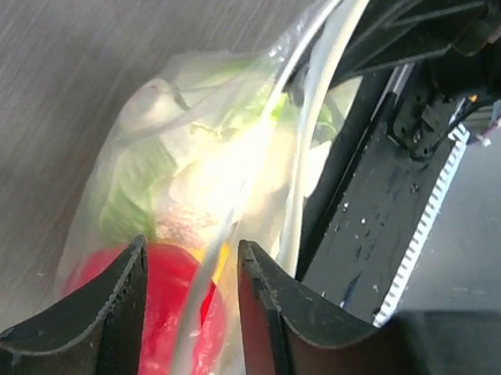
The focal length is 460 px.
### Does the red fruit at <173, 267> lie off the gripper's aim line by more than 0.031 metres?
yes

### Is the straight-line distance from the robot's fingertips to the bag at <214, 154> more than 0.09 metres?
no

